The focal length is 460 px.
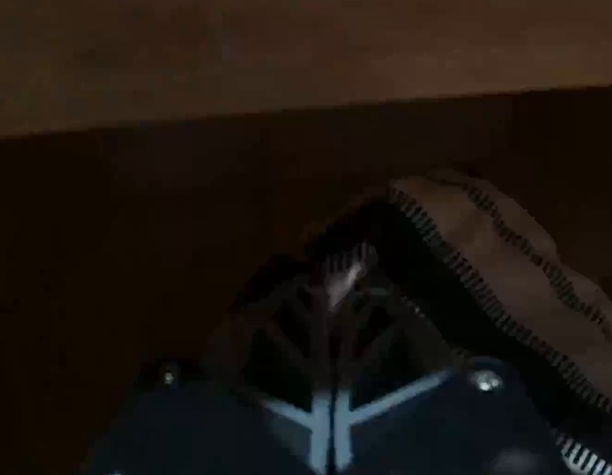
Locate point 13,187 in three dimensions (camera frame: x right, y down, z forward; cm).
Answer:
(-14.6, -2.2, 21.9)

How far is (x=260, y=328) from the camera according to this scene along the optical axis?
3.86 inches

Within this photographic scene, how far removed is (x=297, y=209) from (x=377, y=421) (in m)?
0.268

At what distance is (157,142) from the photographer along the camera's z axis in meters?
0.314

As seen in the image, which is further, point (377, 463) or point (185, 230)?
point (185, 230)

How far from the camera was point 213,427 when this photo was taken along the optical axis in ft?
0.240

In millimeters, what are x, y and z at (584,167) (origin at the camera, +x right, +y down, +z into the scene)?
(210, -48, 316)

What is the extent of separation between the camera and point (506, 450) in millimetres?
63

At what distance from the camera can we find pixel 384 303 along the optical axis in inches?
4.11

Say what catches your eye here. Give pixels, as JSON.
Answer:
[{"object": "striped cloth", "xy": [558, 315]}]

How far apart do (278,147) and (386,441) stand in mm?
291

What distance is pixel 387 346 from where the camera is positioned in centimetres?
9.4

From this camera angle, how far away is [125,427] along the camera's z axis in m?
0.074

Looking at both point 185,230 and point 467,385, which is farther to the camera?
point 185,230

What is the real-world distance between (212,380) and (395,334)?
0.037 m

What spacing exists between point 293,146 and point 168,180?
0.314 ft

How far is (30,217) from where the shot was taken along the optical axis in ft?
0.763

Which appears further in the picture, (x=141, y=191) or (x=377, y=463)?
(x=141, y=191)
